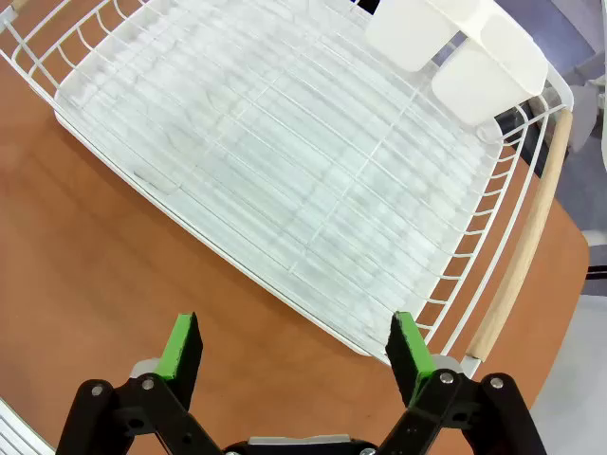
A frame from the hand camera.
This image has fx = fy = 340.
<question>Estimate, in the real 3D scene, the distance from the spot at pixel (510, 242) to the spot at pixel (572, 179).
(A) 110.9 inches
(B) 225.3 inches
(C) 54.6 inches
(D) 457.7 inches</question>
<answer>C</answer>
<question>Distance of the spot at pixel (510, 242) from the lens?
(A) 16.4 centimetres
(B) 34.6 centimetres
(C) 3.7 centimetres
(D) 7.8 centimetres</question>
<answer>B</answer>
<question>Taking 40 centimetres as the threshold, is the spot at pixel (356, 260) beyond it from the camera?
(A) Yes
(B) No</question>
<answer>B</answer>
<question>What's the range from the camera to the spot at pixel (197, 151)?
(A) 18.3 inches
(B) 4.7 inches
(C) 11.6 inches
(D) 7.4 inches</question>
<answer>C</answer>
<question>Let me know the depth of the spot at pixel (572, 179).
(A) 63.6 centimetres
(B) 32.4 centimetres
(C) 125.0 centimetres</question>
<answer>C</answer>
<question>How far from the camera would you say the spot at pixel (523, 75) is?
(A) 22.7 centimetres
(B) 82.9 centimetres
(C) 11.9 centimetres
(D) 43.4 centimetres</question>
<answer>A</answer>
